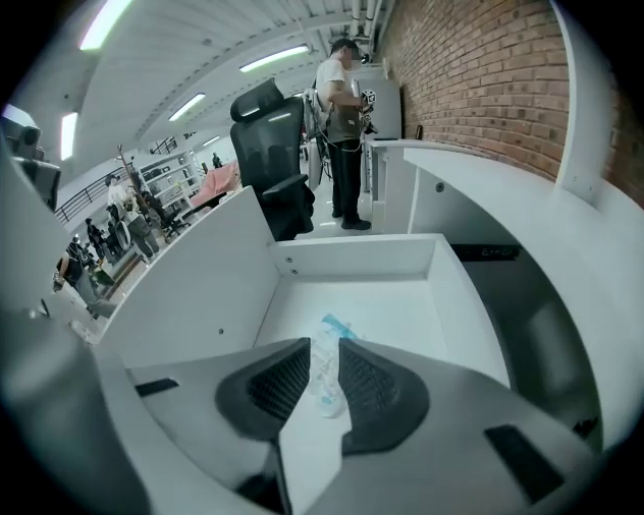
Input: Depth of the surface at [372, 356] from the viewer? Use inches. Number only.
Output: 3.2
Input: Which is more close to camera, the surface at [204, 256] or the open drawer at [352, 256]?
Output: surface at [204, 256]
Input: Which object has the greater depth, the surface at [383, 355] or the surface at [426, 260]?
Output: surface at [426, 260]
Input: depth from camera for the surface at [346, 182]
Use inches. Number only.
Output: 47.4
